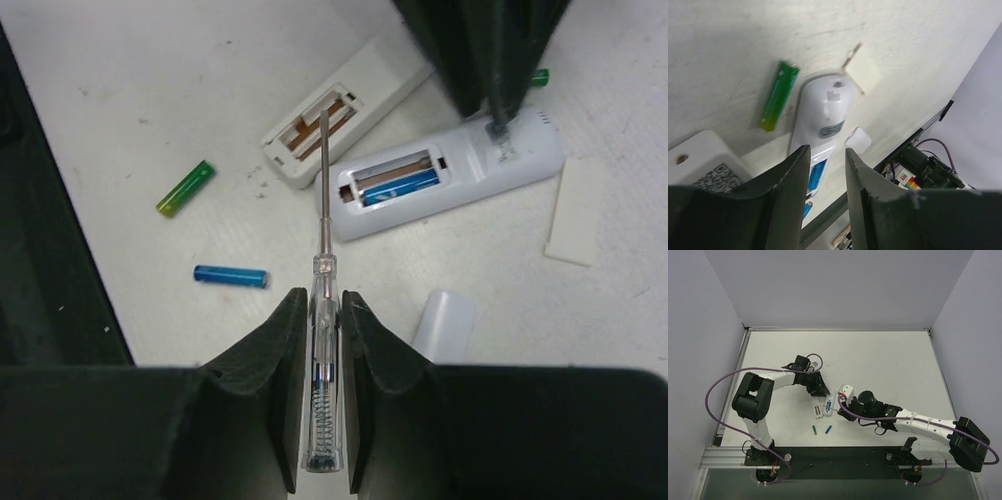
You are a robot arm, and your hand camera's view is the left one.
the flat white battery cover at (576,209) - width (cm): 2.5
